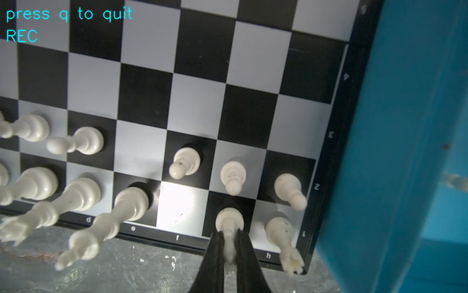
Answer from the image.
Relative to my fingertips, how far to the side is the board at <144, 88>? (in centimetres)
left: 4.9 centimetres
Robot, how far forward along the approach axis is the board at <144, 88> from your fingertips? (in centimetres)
about 4.1 centimetres
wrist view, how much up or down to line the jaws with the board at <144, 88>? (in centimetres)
up: 7.2 centimetres
